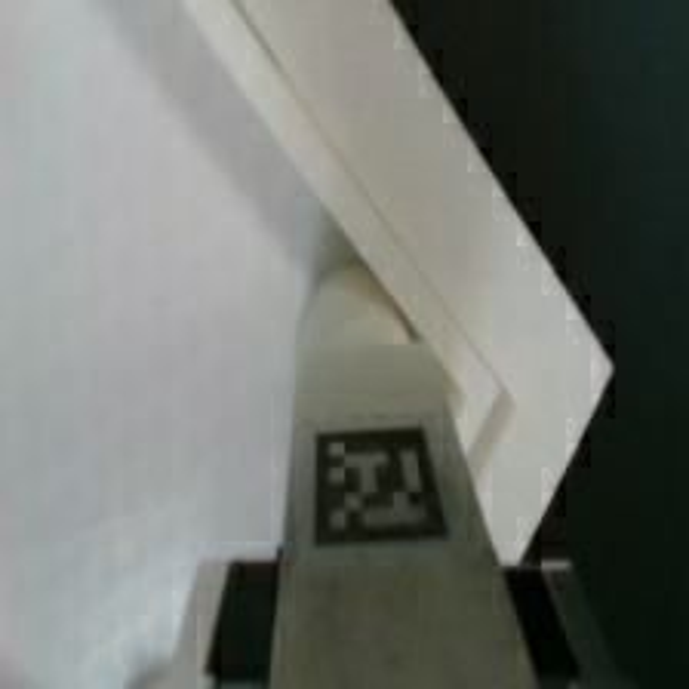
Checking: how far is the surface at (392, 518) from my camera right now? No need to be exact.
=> The depth is 7 centimetres.
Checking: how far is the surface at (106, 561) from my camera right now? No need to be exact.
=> The depth is 15 centimetres.
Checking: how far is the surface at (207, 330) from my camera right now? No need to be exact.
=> The depth is 14 centimetres.
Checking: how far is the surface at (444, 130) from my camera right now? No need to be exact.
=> The depth is 11 centimetres.
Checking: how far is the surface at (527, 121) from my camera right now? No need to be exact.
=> The depth is 14 centimetres.
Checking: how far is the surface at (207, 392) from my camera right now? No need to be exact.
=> The depth is 14 centimetres.
